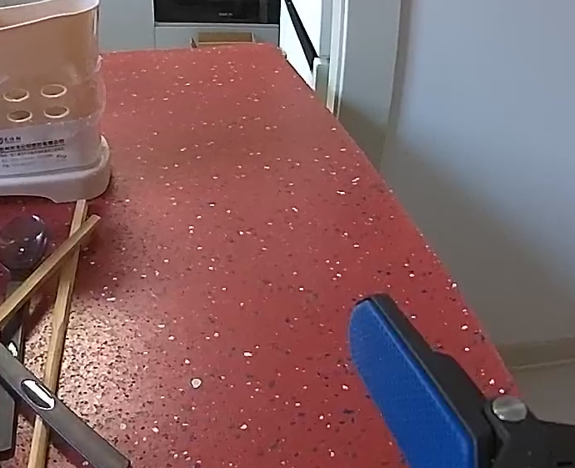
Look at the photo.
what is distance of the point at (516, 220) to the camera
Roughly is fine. 0.60 m
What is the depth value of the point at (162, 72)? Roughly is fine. 0.57 m
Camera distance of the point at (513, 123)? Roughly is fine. 0.53 m
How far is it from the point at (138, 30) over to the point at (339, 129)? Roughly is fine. 1.78 m
